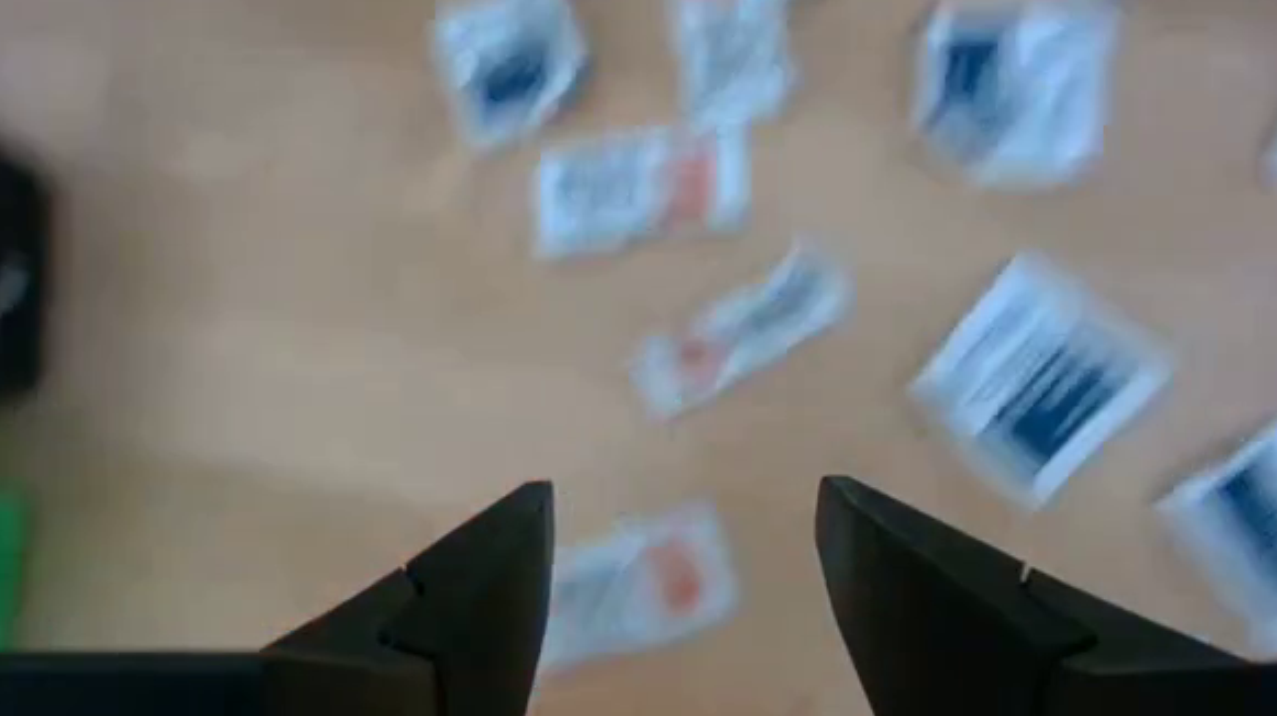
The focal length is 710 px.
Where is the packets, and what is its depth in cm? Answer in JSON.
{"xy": [1040, 381], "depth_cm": 19.3}
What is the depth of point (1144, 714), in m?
0.05
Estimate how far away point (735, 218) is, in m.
0.21
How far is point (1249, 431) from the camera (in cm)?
18.3
